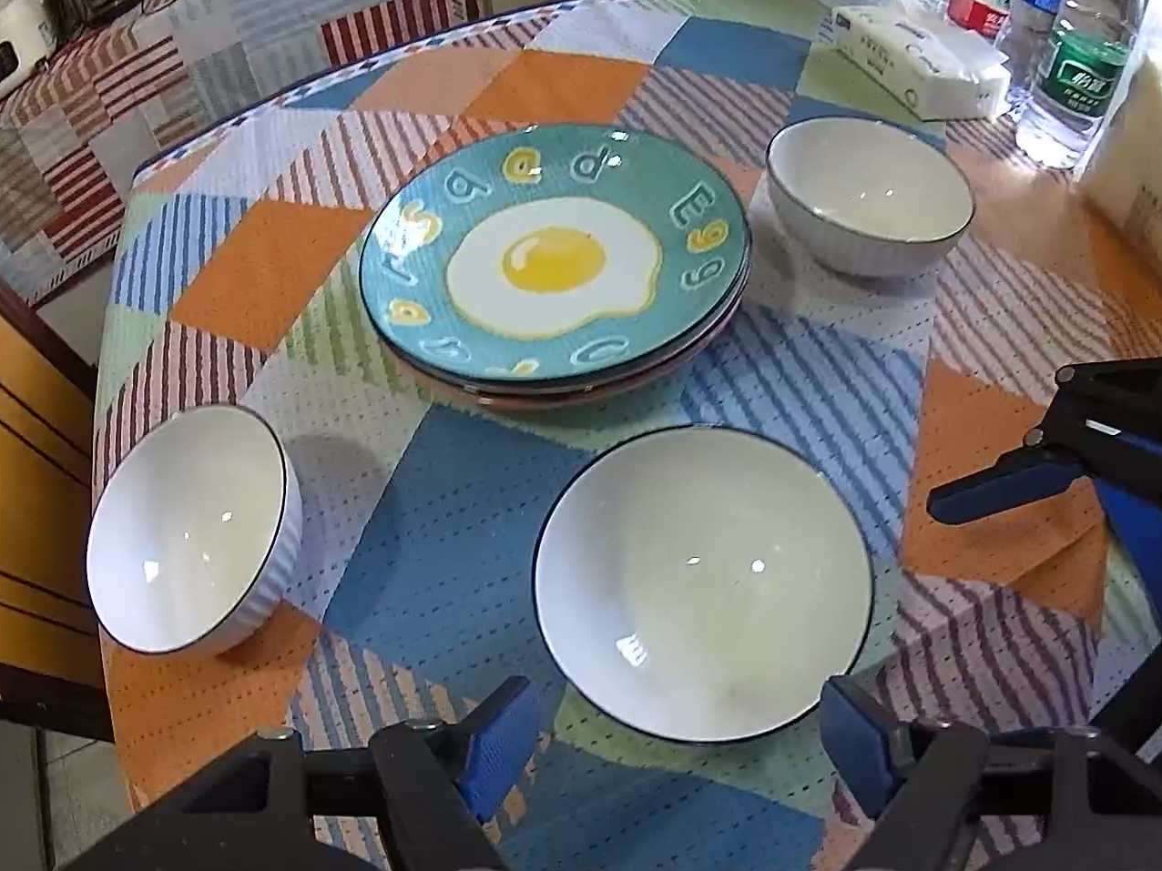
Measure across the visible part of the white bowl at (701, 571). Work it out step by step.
Actual span ≈ 12.1 cm
Edges: (534, 584), (871, 584)
Apparent span = 871 - 534 = 337 px
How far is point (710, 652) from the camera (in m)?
0.279
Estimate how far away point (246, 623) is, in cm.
24.1
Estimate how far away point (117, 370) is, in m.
0.344
